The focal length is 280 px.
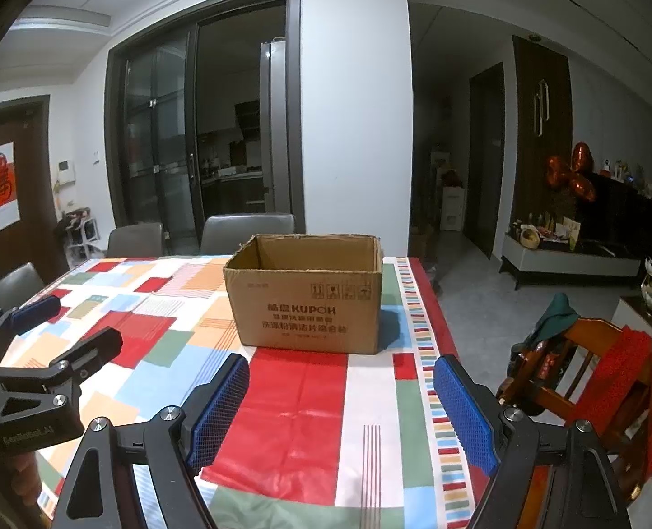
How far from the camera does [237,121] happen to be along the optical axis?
3426 millimetres

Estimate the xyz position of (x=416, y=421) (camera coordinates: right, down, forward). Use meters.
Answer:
(0.114, 0.200, 0.300)

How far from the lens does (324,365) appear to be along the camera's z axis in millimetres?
412

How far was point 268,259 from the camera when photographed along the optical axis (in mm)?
540

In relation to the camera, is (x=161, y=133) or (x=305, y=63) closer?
(x=305, y=63)

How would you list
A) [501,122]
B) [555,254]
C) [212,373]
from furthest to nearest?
1. [501,122]
2. [555,254]
3. [212,373]

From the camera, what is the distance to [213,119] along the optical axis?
11.222ft

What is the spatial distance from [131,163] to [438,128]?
144.23 inches

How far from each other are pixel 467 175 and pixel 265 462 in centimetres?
376.9

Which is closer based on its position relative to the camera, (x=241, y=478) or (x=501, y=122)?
(x=241, y=478)

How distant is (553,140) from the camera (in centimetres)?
168.5

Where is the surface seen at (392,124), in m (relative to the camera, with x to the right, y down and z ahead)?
(0.341, -0.746, 1.314)

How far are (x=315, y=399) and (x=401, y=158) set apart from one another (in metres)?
1.347

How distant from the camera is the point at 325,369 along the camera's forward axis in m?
0.405

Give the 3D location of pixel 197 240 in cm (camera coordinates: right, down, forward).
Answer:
(-93.2, -18.0, 186.0)

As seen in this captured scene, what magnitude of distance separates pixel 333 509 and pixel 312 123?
5.052ft

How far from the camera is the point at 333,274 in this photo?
37.0cm

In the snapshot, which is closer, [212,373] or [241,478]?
[241,478]

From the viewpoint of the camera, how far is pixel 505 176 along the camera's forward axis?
2.169 m

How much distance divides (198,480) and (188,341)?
0.290m

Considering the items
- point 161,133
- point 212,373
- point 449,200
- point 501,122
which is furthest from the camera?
point 449,200

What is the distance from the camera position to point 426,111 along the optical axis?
327.3 centimetres

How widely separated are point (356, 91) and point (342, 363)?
4.490 ft
